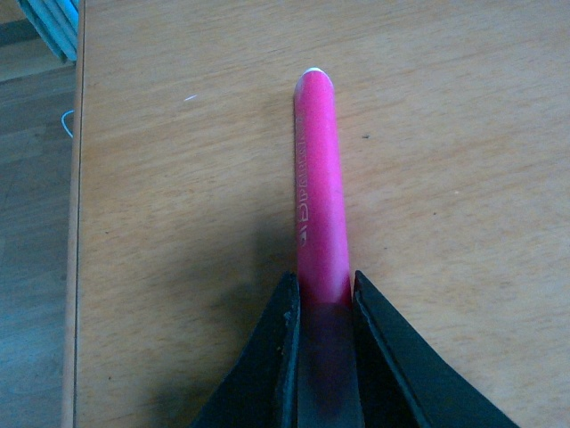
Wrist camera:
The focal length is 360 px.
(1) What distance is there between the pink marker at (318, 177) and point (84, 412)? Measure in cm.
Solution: 9.6 centimetres.
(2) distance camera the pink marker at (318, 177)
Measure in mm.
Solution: 115 millimetres.
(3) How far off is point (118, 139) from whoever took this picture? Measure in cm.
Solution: 15.0 centimetres.
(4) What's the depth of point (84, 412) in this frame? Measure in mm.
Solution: 98 millimetres.
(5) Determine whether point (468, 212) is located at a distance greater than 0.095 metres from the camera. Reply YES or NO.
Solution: YES.
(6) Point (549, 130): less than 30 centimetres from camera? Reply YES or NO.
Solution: YES.
